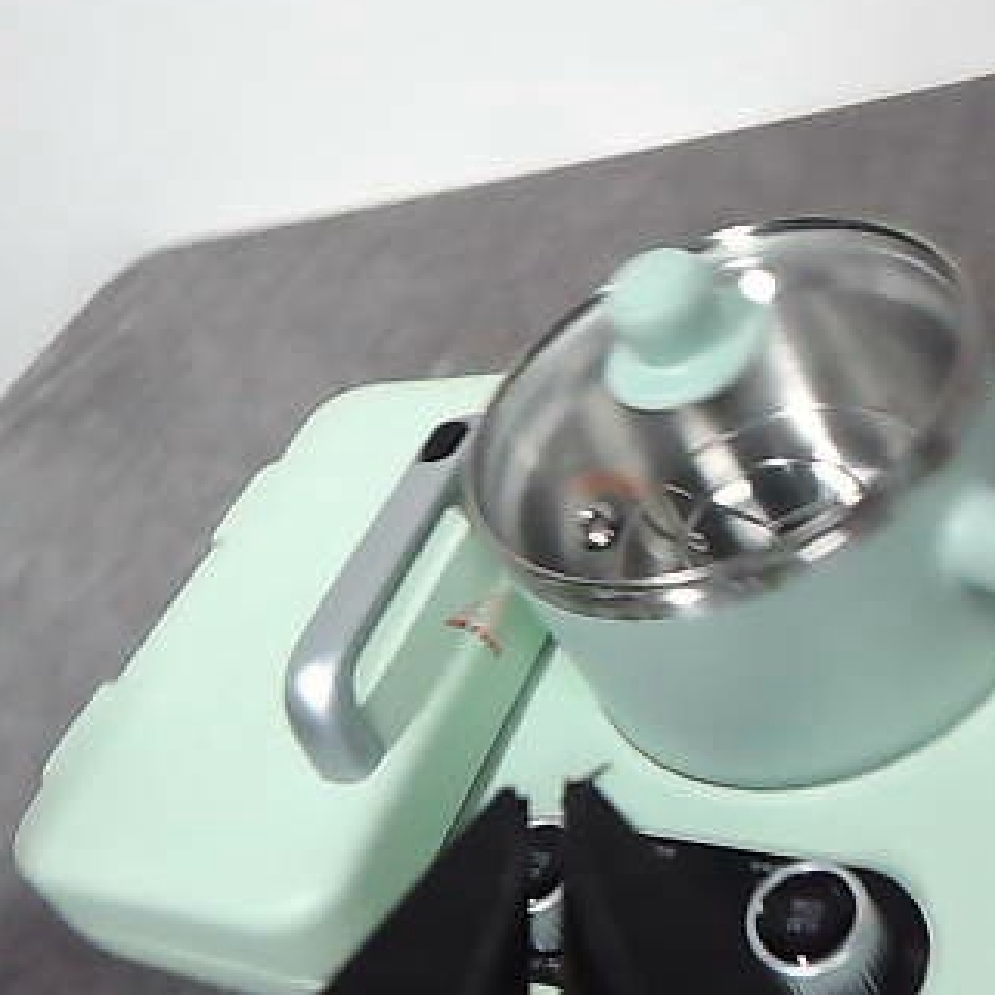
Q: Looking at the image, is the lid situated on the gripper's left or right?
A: right
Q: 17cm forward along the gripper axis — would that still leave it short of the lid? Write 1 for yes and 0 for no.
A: 1
